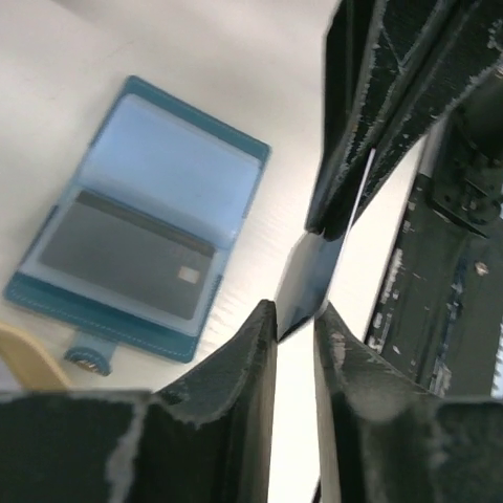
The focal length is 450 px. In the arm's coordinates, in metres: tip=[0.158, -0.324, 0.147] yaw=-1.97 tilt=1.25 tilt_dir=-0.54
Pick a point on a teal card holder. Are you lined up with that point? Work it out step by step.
Teal card holder: pixel (143, 230)
Going straight down, the gripper lands at: (294, 309)
Offset right in the picture ~ -0.046 m
Offset up in the picture ~ 0.070 m
Picture right, in the arm's axes = (cos(yaw), sin(yaw)) = (cos(-1.97), sin(-1.97)) = (-0.389, -0.921)
Picture up, in the arm's axes = (-sin(yaw), cos(yaw)) = (0.921, -0.389)
Move = offset right * picture right + offset up * picture up = -0.046 * (-0.389, -0.921) + 0.070 * (0.921, -0.389) = (0.082, 0.015) m
Target = tip + move = (0.158, -0.324) + (0.082, 0.015) = (0.240, -0.309) m
Length of the move = sqrt(0.082**2 + 0.015**2) = 0.083 m
Lined up (within 0.02 m)? 0.083 >= 0.02, so no
